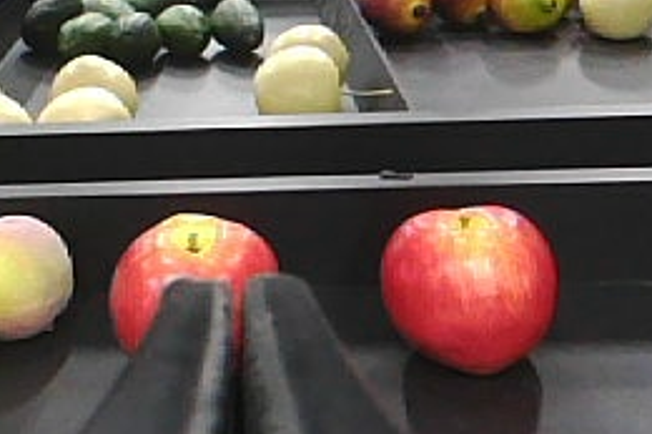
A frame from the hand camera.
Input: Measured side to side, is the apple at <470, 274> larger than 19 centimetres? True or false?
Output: false
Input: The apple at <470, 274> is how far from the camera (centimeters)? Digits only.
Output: 67.4
